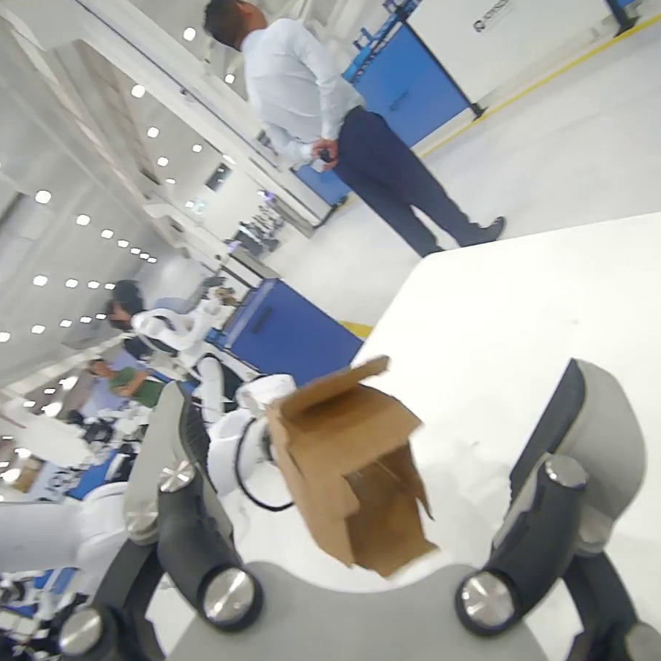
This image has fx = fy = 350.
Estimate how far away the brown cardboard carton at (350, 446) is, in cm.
22.1
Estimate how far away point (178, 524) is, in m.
0.072
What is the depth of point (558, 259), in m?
0.556
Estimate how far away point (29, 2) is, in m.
2.746
